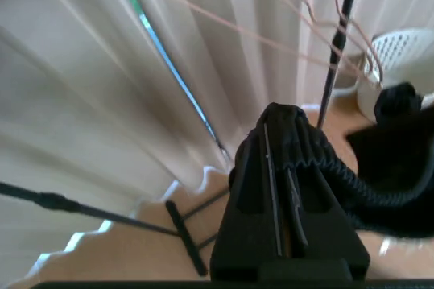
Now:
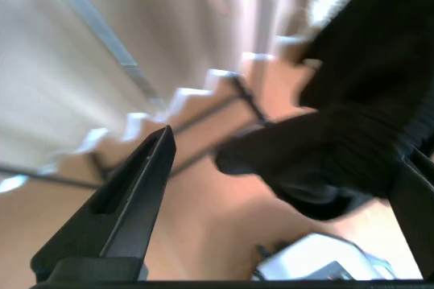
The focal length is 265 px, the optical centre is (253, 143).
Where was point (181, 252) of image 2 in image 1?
out of view
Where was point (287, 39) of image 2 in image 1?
[340, 90]
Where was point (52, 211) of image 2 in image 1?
[135, 252]
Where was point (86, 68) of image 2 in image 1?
[176, 131]
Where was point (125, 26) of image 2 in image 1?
[210, 98]
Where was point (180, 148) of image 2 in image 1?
hidden
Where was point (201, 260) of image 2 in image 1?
out of view
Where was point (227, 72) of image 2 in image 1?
hidden
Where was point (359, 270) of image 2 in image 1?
out of view
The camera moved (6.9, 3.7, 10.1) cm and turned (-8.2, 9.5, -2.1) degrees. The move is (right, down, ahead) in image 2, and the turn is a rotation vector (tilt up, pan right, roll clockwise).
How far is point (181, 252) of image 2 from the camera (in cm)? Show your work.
Same point in image 1: out of view, so can't triangulate
Depth: about 111.4 cm
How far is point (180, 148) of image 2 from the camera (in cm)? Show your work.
Same point in image 1: hidden, so can't triangulate
Depth: about 123.3 cm
